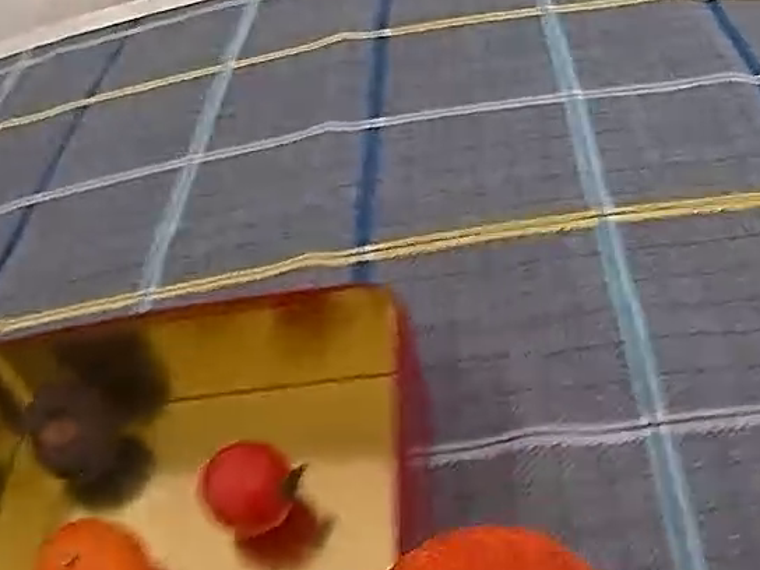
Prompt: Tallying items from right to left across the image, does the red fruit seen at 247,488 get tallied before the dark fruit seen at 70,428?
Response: Yes.

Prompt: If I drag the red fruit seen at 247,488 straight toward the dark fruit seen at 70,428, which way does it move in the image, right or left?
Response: Left.

